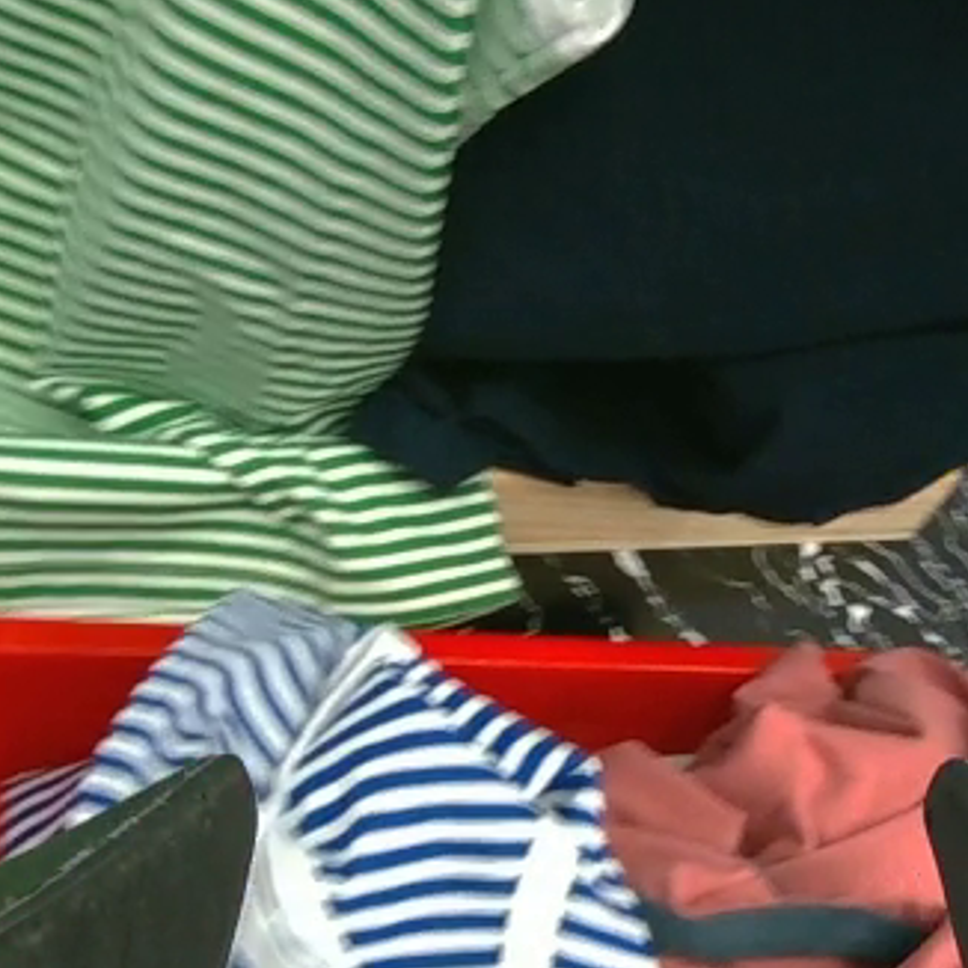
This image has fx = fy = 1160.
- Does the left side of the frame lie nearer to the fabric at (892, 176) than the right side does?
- No
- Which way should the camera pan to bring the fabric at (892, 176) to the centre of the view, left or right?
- Right
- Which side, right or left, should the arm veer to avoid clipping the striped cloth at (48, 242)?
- Right
